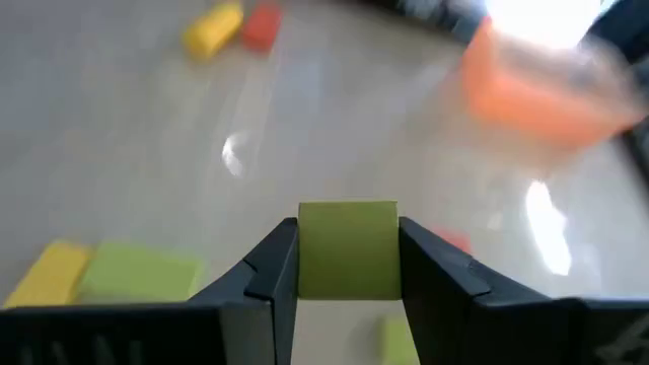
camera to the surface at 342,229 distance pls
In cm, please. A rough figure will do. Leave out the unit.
9

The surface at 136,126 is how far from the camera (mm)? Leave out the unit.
251

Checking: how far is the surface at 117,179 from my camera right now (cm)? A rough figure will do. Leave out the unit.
23

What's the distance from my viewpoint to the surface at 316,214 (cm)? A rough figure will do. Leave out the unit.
10

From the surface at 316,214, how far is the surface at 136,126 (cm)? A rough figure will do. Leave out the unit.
21

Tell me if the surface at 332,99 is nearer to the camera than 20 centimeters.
No

